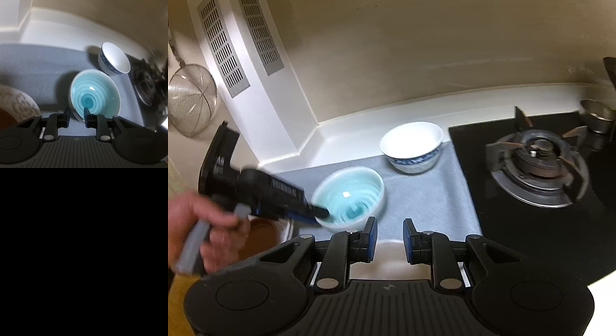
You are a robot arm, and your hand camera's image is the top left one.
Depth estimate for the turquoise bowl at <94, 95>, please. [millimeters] about 215 millimeters
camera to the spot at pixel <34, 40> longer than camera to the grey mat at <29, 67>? yes
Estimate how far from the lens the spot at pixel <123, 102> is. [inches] about 10.8 inches
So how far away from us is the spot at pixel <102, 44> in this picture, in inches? about 10.4 inches
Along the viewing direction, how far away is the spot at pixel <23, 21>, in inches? about 7.2 inches
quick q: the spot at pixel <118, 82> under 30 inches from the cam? yes
